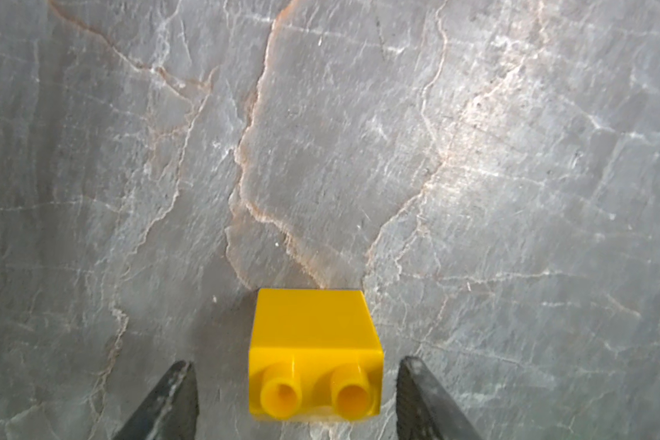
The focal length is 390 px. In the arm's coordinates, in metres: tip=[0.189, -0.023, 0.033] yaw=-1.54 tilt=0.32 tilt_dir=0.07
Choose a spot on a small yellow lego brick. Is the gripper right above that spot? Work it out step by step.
Small yellow lego brick: at (312, 354)
Going straight down, the gripper lands at: (295, 386)
Gap right in the picture ≈ 0.004 m
Gap up in the picture ≈ 0.011 m
Picture right, in the arm's axes = (cos(yaw), sin(yaw)) = (cos(-1.54), sin(-1.54)) = (0.031, -1.000)
Picture up, in the arm's axes = (-sin(yaw), cos(yaw)) = (1.000, 0.031)
Move = gap right · picture right + gap up · picture up = 0.004 · (0.031, -1.000) + 0.011 · (1.000, 0.031) = (0.011, -0.004) m
New position = tip + move = (0.189, -0.023) + (0.011, -0.004) = (0.200, -0.027) m
Length of the move = √(0.011² + (-0.004)²) = 0.012 m
Lined up (within 0.02 m)? 0.012 < 0.02, so yes
